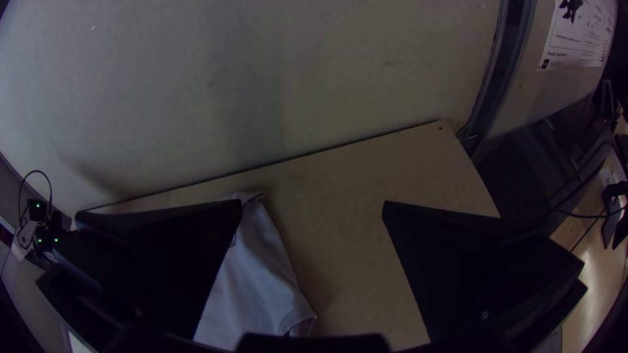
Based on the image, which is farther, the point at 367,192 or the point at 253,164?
the point at 253,164

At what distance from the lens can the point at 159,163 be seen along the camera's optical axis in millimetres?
379

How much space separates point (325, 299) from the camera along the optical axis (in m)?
0.256

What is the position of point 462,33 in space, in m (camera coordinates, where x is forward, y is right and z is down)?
(0.268, 0.241, -0.187)

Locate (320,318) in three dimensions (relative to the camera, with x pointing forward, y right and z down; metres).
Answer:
(0.239, 0.010, 0.228)

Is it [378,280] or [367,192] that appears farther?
[367,192]

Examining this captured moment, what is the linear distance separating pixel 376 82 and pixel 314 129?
13.1 cm

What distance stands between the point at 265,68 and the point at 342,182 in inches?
8.31

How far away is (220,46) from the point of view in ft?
0.809

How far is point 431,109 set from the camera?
38.8cm

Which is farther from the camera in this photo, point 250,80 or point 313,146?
point 313,146

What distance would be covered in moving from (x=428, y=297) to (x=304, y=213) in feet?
0.942

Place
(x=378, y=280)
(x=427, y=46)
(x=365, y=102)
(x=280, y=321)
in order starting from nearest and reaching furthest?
(x=280, y=321)
(x=378, y=280)
(x=427, y=46)
(x=365, y=102)

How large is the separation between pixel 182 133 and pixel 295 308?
1.053 feet

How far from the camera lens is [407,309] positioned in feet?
0.732

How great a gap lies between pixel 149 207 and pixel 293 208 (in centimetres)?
34.0

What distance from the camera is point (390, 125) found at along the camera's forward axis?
404 millimetres

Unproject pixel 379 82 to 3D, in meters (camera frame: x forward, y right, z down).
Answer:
(0.328, 0.103, -0.103)

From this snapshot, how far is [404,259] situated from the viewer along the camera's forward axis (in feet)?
0.270

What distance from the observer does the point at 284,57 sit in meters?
0.276

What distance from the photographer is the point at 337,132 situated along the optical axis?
395mm

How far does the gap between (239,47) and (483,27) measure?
1.277 feet

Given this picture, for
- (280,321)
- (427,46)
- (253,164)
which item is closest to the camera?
(280,321)
